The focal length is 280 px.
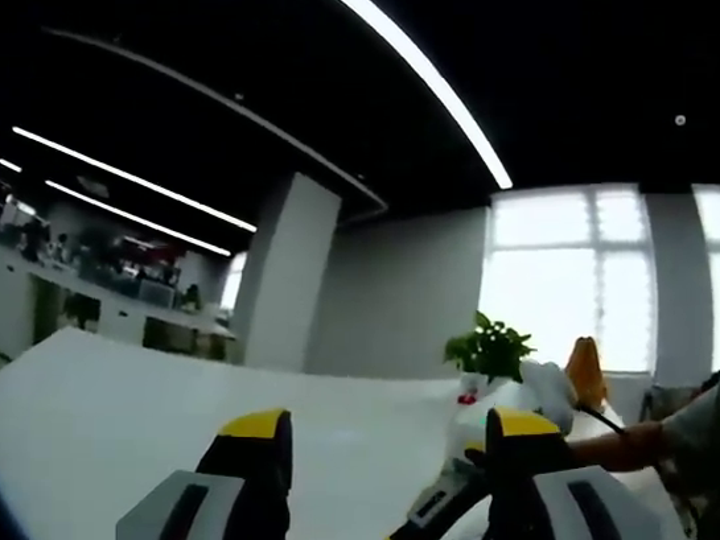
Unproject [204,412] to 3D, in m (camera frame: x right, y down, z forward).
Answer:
(-0.284, 0.246, 0.395)

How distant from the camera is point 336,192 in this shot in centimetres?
346.7

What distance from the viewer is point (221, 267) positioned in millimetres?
4916

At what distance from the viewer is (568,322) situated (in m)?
1.876

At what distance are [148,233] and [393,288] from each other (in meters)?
4.401

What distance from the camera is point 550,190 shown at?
91.61 inches

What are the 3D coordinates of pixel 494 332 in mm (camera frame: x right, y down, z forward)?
(526, 240, 988)

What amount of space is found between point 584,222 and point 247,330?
3468 mm

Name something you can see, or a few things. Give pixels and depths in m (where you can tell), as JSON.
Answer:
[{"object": "white column", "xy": [283, 275], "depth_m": 2.887}, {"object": "white bench", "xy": [105, 413]}, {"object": "grey wall", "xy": [402, 295], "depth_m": 3.210}, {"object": "ceiling", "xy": [210, 31]}, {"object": "green potted plant", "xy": [488, 347], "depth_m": 0.950}]

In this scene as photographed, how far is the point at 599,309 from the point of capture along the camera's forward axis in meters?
1.695

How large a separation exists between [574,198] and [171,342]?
4.889 metres

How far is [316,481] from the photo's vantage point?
27.3cm

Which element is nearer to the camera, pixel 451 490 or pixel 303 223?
pixel 451 490

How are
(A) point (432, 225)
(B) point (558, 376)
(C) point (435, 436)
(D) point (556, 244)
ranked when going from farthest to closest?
(A) point (432, 225) > (D) point (556, 244) > (C) point (435, 436) > (B) point (558, 376)

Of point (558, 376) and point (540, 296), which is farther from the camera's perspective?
point (540, 296)

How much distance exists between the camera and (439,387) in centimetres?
136.3

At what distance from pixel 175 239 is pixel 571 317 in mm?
5840

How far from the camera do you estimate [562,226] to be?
2150mm
